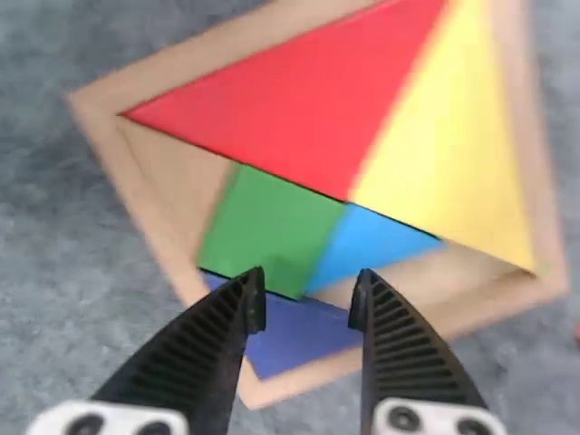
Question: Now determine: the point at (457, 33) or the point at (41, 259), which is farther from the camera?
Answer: The more distant is the point at (41, 259).

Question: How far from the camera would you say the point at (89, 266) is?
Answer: Depth: 13.5 centimeters.

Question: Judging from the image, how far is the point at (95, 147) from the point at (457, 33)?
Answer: approx 10.4 centimeters

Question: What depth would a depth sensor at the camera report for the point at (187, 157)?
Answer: The depth is 11.8 centimeters.

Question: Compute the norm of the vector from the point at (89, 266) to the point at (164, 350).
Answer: Roughly 6.1 centimeters in a straight line.

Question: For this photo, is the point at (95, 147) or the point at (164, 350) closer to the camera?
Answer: The closer one is the point at (164, 350).

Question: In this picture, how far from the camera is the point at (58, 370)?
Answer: About 14.7 centimeters from the camera.

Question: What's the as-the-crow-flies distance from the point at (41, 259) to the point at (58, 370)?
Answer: Approximately 4.4 centimeters.

